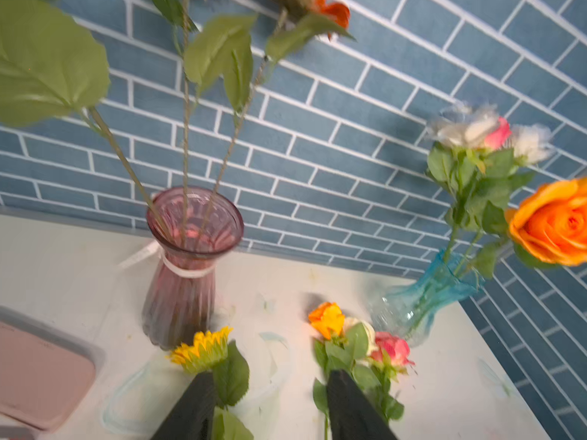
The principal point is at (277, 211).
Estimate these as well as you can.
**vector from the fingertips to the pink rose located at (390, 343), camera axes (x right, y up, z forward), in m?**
(0.217, -0.142, 0.364)

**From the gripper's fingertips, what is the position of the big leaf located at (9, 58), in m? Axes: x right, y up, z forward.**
(-0.142, 0.138, 0.042)

